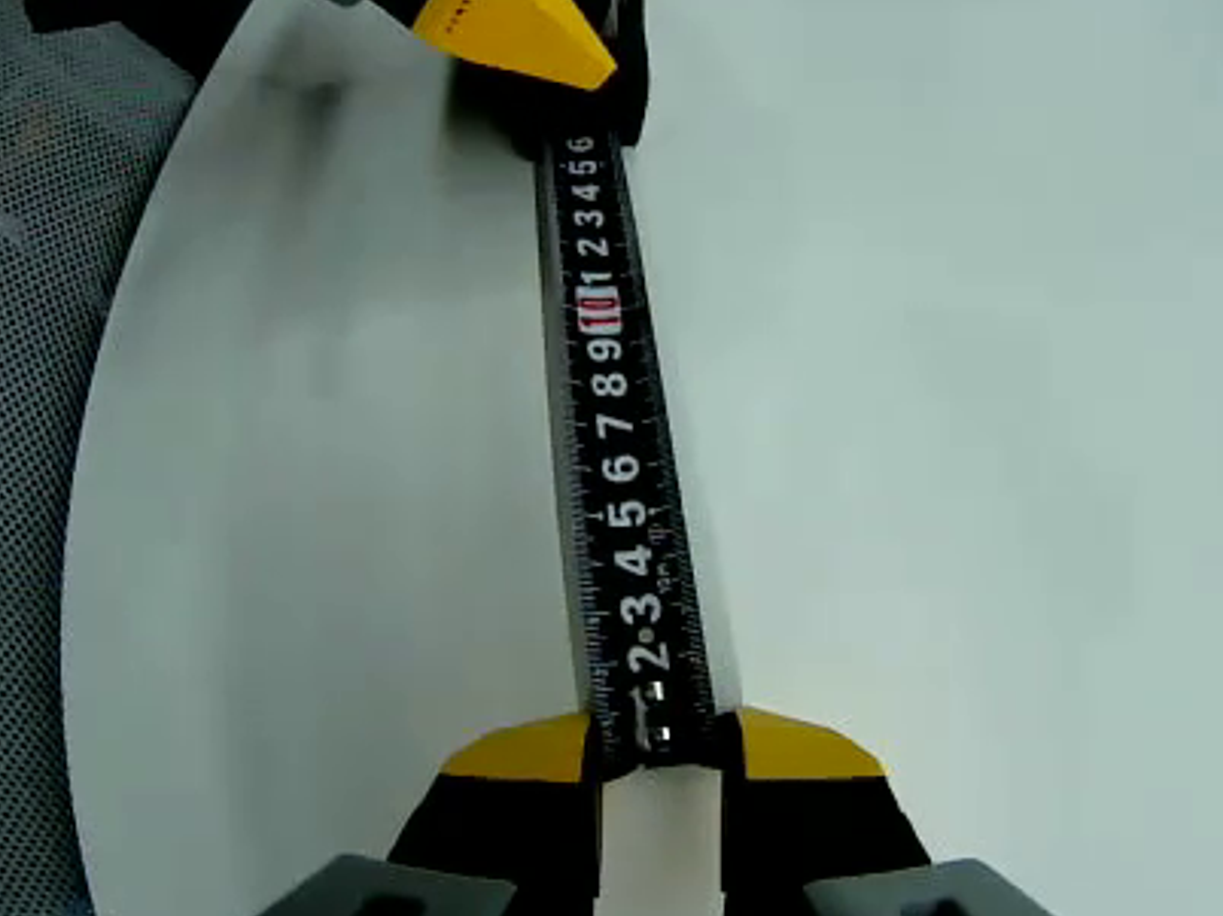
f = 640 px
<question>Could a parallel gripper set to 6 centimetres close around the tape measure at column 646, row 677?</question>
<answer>yes</answer>
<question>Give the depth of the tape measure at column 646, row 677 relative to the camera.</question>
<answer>10.8 centimetres</answer>
